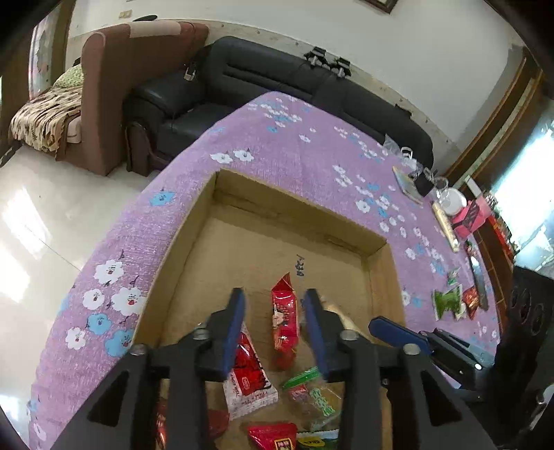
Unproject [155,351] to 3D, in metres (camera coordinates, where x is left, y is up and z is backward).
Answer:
(0.049, -0.047, -0.070)

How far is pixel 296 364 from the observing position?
0.14m

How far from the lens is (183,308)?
136mm

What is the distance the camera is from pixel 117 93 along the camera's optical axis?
654 millimetres

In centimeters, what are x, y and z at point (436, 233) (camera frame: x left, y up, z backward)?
(-37.7, 1.3, -38.7)

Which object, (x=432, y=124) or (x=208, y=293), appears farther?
(x=432, y=124)

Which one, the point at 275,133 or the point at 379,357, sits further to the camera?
the point at 275,133

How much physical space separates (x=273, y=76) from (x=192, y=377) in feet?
4.75

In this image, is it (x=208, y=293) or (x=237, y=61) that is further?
(x=237, y=61)

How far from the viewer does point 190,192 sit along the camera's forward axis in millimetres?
192

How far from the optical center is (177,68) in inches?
36.57

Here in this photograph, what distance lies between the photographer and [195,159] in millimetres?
221

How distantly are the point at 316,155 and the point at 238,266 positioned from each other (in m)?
0.26

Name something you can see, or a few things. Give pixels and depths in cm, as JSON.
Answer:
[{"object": "black sofa", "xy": [277, 76], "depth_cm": 104.2}, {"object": "red snack packet", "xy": [285, 318], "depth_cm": 13.5}, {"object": "white-and-red packet", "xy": [249, 381], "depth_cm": 10.7}, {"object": "shallow cardboard box", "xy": [377, 273], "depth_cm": 21.5}]

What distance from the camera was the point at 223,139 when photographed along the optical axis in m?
0.26

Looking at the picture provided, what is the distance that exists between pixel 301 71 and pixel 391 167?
3.289 ft

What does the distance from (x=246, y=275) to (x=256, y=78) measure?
135.7 cm

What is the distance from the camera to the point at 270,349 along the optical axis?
141 mm
